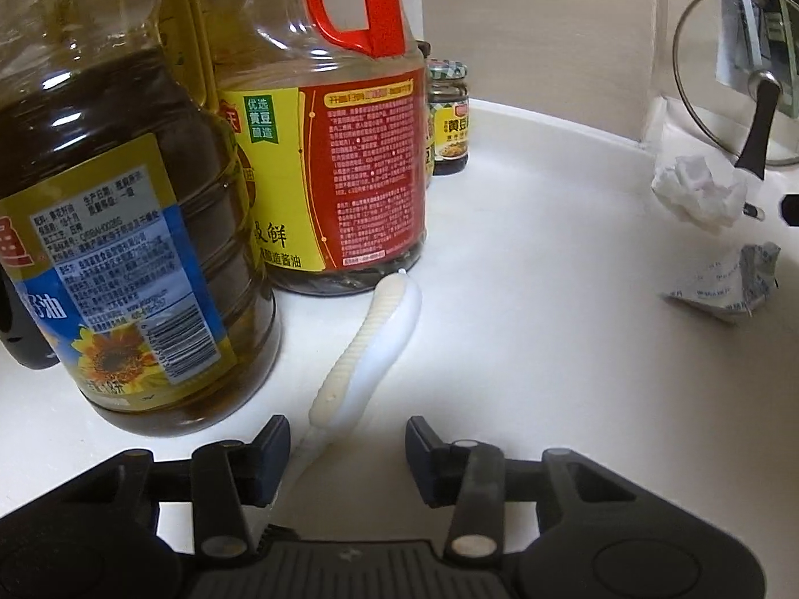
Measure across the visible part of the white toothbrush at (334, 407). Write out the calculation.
Actual size ≈ 2.1 cm
Edge pixels: (315, 397), (358, 421)
Size in the image = √((358 - 315)² + (421 - 397)²) = 49 px
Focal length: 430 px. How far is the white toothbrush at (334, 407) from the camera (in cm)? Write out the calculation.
Distance = focal length × actual size / size in the image = 430 × 2.1 / 49 = 18.4 cm
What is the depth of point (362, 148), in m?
0.185
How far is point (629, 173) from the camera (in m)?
0.293
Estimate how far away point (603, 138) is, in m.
0.295
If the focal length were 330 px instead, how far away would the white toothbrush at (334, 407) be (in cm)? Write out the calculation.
Distance = focal length × actual size / size in the image = 330 × 2.1 / 49 = 14.1 cm
